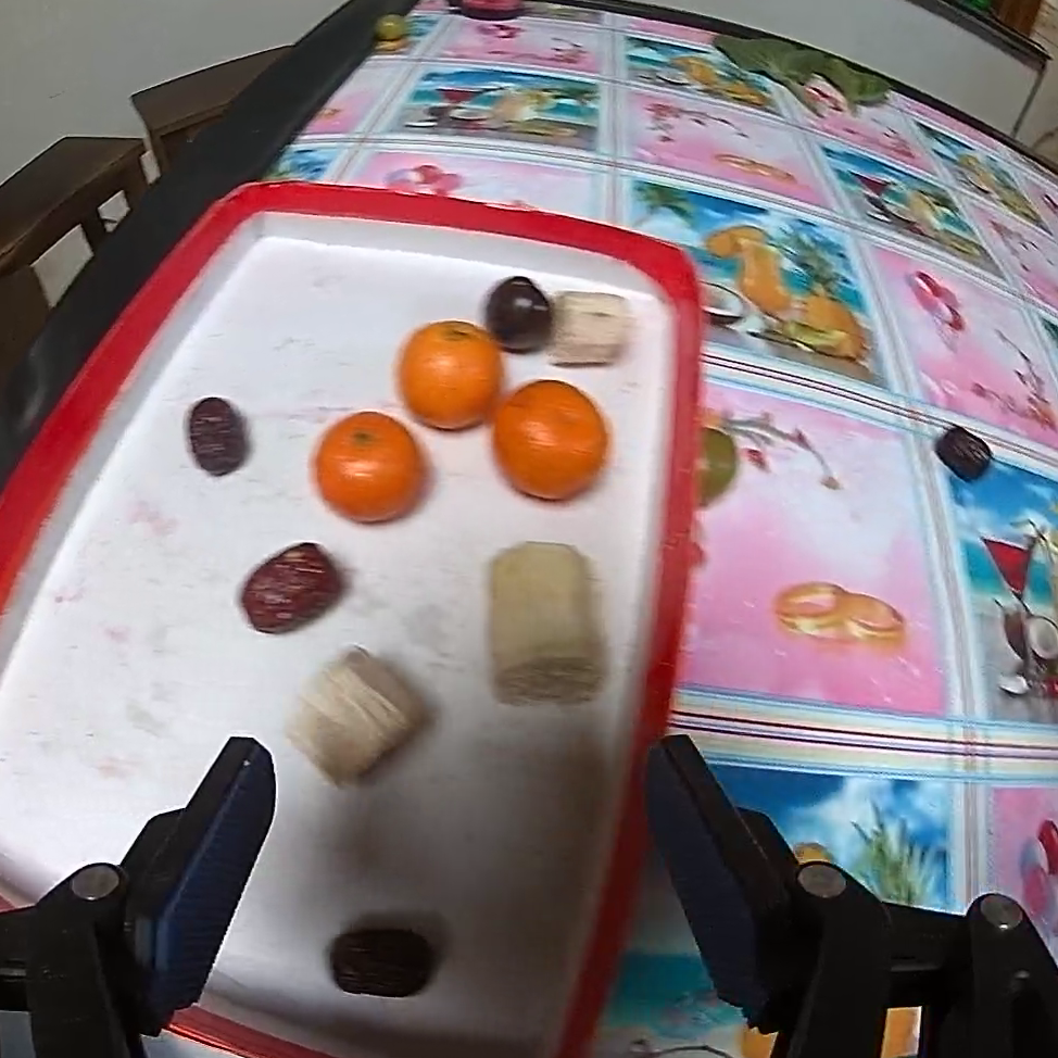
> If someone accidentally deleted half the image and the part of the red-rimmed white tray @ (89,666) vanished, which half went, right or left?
left
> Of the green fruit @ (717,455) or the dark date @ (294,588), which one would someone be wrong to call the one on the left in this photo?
the green fruit
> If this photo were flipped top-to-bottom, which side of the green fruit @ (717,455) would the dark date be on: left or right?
left
